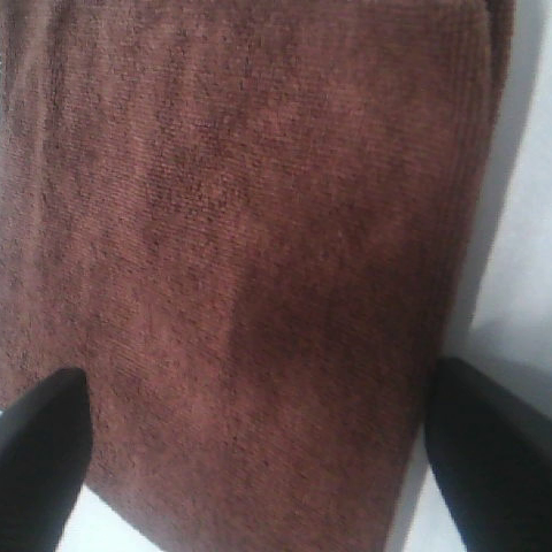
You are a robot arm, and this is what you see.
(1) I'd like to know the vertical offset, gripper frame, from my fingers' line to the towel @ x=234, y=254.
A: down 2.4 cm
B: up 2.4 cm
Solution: B
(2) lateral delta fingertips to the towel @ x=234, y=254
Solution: Left 0.5 cm
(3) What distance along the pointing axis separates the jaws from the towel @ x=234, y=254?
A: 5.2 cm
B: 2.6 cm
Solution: B
